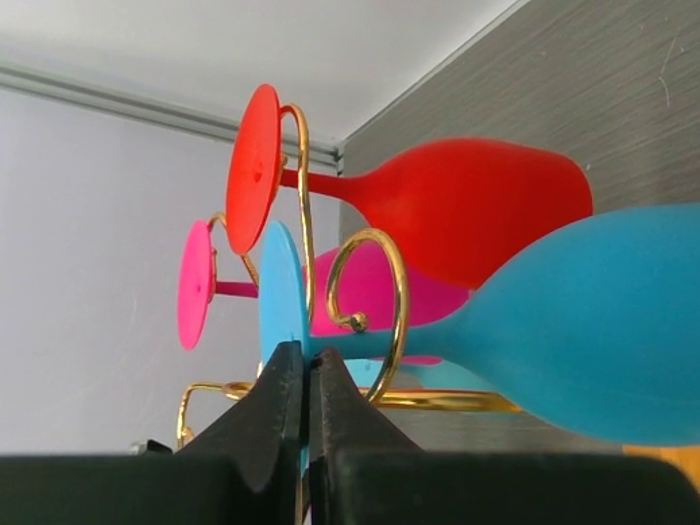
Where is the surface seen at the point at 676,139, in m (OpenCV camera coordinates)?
(0.250, -0.094, 0.463)

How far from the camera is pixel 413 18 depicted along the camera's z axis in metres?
0.701

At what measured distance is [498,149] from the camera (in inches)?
11.65

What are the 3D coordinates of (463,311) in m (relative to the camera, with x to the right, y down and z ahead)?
(0.031, 0.014, 0.165)

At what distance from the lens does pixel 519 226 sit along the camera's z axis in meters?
0.281

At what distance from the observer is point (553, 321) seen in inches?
6.12

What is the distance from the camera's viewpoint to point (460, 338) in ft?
0.522

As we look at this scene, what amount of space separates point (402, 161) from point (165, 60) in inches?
24.41

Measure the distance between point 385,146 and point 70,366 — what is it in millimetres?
542

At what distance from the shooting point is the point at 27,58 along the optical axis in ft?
2.599

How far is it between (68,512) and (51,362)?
84.5cm

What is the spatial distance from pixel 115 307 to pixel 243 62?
1.277 feet

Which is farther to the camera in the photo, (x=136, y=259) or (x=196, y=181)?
(x=196, y=181)

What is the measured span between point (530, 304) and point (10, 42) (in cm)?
84.0

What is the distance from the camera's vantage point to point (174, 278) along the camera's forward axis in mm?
875

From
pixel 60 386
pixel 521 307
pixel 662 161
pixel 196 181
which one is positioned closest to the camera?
pixel 521 307

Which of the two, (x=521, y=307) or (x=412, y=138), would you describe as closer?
(x=521, y=307)

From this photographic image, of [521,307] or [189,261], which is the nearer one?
[521,307]

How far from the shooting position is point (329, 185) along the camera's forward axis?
0.274 meters

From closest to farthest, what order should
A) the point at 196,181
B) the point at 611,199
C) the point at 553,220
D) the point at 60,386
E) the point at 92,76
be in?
the point at 553,220, the point at 611,199, the point at 60,386, the point at 92,76, the point at 196,181

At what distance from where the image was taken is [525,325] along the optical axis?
15.7 cm

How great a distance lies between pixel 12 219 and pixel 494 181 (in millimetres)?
730

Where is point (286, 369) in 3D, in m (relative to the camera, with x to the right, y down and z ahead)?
(-0.013, 0.022, 0.117)
